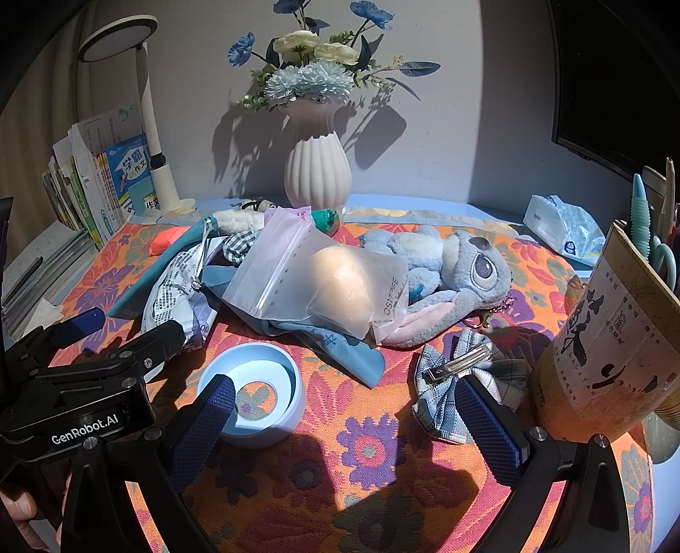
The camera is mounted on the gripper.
Is the spot at column 149, row 394 at a shallower depth than the spot at column 287, row 511? Answer yes or no.
No.

Could you check which is nearer to the camera, the spot at column 358, row 234 or the spot at column 251, row 346?
The spot at column 251, row 346.

The spot at column 257, row 341 and the spot at column 274, row 81: which of them is farther from the lens?
The spot at column 274, row 81.

Camera-to-spot at column 505, row 115 range?
29 centimeters.

